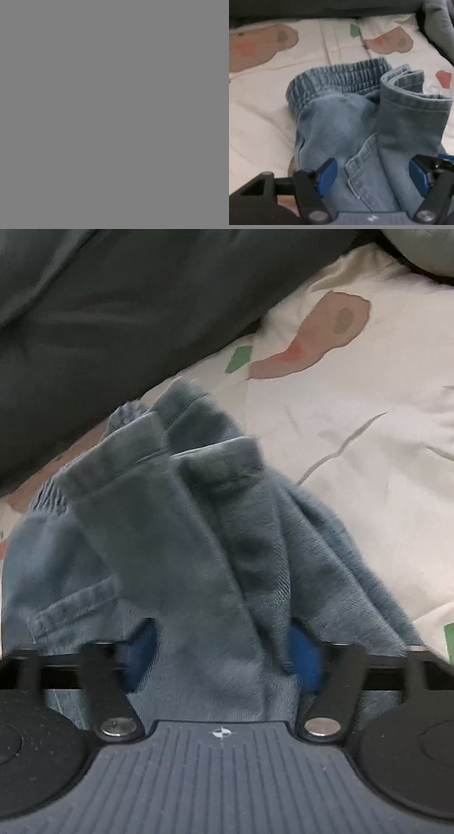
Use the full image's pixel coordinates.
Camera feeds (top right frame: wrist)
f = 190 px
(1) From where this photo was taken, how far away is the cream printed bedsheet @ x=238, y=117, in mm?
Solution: 212 millimeters.
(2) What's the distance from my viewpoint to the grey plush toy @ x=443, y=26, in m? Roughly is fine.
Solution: 0.44 meters.
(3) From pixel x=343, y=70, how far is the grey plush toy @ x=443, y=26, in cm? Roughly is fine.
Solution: 41 centimeters.
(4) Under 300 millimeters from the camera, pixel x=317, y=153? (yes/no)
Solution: Yes.
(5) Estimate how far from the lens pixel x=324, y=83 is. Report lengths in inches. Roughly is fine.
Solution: 8 inches.
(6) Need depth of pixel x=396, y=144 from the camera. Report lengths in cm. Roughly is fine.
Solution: 23 centimeters.
